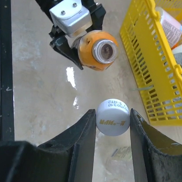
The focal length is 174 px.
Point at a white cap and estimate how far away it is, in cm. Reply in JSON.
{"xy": [112, 117], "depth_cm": 14.2}
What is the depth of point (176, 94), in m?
0.440
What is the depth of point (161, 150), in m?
0.065
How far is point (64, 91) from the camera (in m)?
0.533
